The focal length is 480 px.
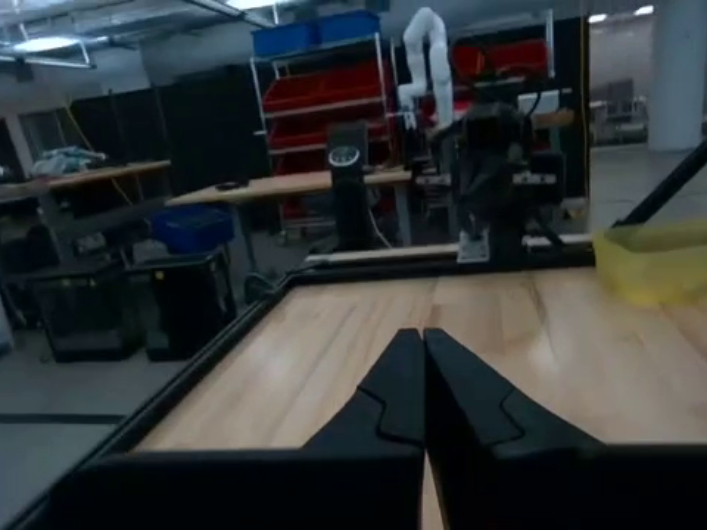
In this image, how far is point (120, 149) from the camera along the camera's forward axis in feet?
16.81

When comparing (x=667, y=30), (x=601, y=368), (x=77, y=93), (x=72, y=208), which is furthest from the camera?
(x=77, y=93)

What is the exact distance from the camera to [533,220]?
0.74 metres

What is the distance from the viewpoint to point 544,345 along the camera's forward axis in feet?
1.66

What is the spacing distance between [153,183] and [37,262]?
116.7 centimetres

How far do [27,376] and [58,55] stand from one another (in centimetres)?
376.7

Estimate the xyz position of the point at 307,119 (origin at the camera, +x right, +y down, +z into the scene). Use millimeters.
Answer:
(-398, -1264, 4200)

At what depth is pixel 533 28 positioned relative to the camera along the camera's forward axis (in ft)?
12.32

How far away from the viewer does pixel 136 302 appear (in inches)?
115.02

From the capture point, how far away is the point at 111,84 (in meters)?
5.14

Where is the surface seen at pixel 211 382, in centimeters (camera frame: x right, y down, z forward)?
(-16.0, 13.3, 55.0)

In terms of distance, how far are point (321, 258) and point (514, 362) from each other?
0.52 metres

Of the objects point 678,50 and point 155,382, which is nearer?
point 155,382

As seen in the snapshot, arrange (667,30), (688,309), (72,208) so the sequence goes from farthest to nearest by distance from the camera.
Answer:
(667,30) > (72,208) > (688,309)

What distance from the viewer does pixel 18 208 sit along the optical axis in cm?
357.5

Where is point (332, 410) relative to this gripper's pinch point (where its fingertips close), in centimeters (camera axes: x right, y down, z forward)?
(-3.7, 11.9, 34.8)

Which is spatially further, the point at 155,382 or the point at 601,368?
the point at 155,382

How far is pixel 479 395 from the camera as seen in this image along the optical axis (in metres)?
0.07

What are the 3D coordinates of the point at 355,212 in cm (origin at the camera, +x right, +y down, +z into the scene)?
(1.1, -20.2, 185.5)

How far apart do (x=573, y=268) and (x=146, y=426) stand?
0.61 m

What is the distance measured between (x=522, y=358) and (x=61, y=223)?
3751 mm

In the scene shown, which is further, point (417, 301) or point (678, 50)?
point (678, 50)

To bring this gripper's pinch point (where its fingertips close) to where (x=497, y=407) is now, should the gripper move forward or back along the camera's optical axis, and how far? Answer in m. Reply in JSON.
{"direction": "back", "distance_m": 0.041}

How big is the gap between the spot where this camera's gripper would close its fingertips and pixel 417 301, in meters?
0.58

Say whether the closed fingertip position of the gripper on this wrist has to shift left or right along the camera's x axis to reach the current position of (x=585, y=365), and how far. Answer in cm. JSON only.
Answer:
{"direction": "right", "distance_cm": 21.2}

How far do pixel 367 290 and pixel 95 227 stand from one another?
3.42 metres

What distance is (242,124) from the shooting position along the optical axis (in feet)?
15.46
